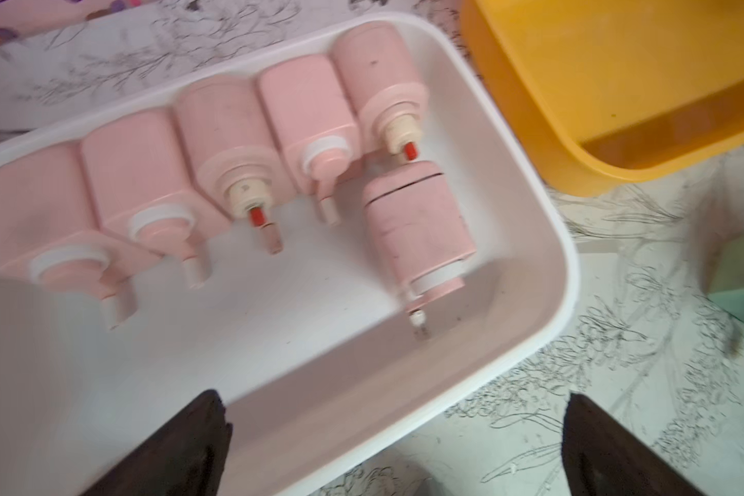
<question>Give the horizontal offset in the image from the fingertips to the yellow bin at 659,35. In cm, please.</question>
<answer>That's 27.2cm right.</answer>
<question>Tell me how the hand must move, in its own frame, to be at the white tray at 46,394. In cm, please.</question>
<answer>Go 23.8cm left, 12.1cm down and 9.6cm forward.</answer>
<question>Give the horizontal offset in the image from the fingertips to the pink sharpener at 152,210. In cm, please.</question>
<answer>That's 14.0cm left.</answer>
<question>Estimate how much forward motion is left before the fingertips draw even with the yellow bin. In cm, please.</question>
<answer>About 33.1cm along the axis.</answer>
